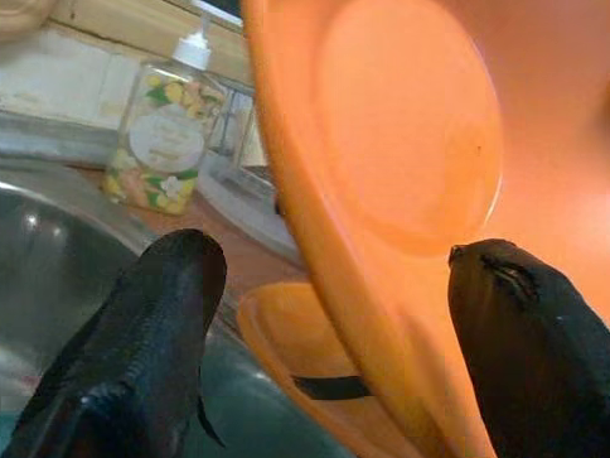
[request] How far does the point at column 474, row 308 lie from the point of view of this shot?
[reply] Roughly 3.5 in.
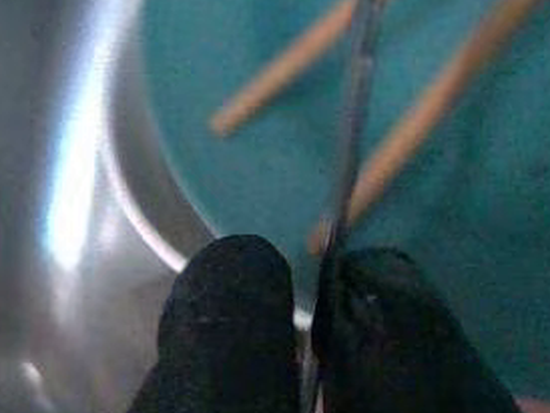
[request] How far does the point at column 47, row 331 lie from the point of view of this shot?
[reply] Roughly 11.5 in.
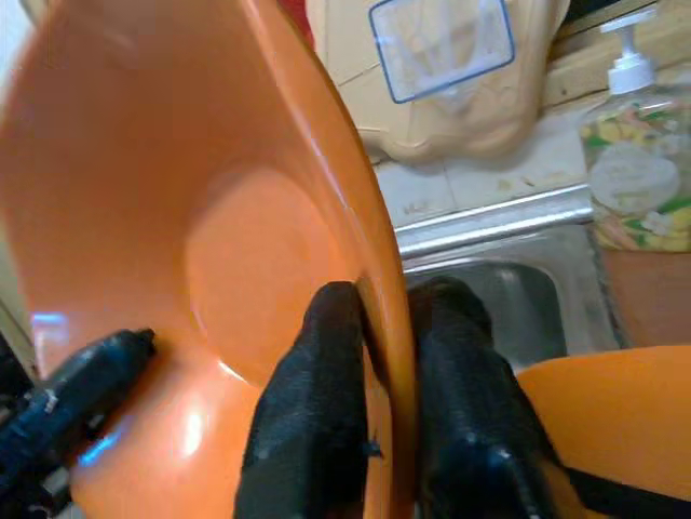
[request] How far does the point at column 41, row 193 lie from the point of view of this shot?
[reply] Roughly 7.6 in.
